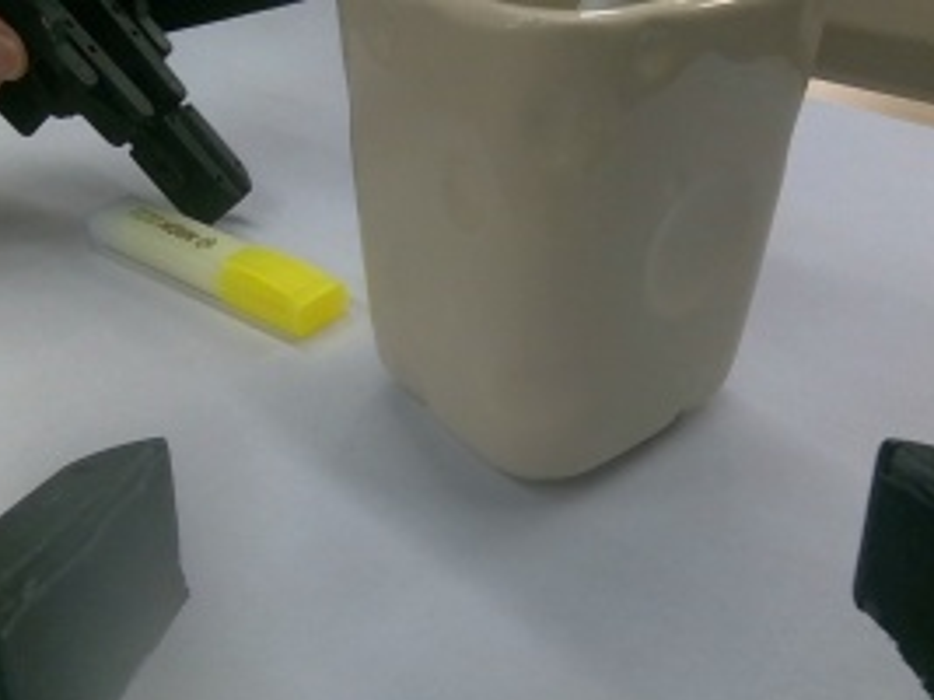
For a two-finger grasp, how wide is the yellow marker?
Answer: 21 mm
How far is the yellow marker near (x=281, y=288) from the cup near (x=575, y=127)?
[A] 136 mm
[B] 648 mm
[C] 63 mm
[D] 297 mm
Answer: [A]
